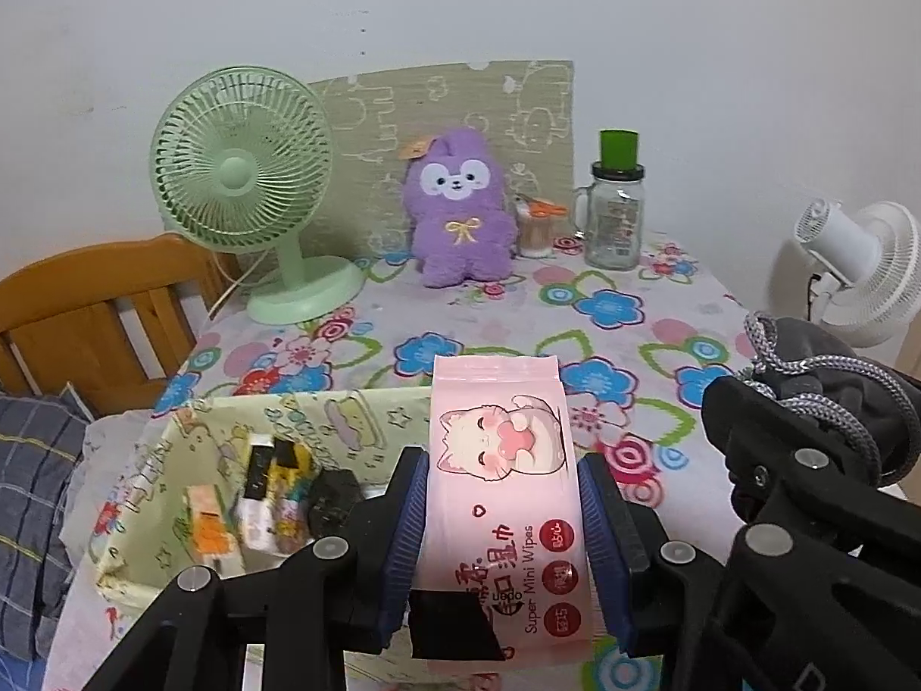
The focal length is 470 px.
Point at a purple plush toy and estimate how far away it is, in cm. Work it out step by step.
Position in the image: (454, 186)
Opposite edges: (409, 214), (503, 200)
Size in pixels = √((503 − 409)² + (214 − 200)²) = 95 px
Real size ≈ 12.7 cm
Depth = focal length × real size ÷ size in pixels = 470 × 12.7 ÷ 95 = 62.8 cm
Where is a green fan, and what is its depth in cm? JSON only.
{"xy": [239, 152], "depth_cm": 39.2}
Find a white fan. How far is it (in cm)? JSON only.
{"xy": [875, 254], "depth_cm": 61.0}
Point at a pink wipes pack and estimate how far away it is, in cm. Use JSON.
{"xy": [504, 521], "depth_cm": 10.9}
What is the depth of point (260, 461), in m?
0.242
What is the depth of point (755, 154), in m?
0.698
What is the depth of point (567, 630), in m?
0.093
